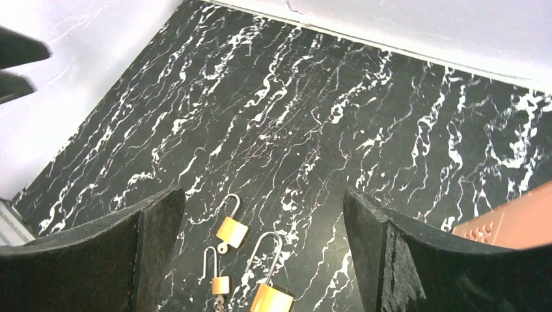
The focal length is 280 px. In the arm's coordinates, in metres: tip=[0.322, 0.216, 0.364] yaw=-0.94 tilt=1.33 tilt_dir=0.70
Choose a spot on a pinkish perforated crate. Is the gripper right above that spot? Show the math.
Pinkish perforated crate: at (514, 224)
Going straight down, the gripper lands at: (323, 260)
Gap right in the image ≈ 0.190 m
Gap up in the image ≈ 0.005 m
Image right, in the arm's axes = (cos(yaw), sin(yaw)) = (cos(-0.94), sin(-0.94)) = (0.590, -0.808)
Image up, in the arm's axes = (-sin(yaw), cos(yaw)) = (0.808, 0.590)
Move = gap right × image right + gap up × image up = 0.190 × (0.590, -0.808) + 0.005 × (0.808, 0.590) = (0.116, -0.151) m
Target = tip + move = (0.322, 0.216) + (0.116, -0.151) = (0.438, 0.065) m
Length of the move = √(0.116² + (-0.151)²) = 0.190 m
Lined up (within 0.02 m)? 0.190 ≥ 0.02, so no
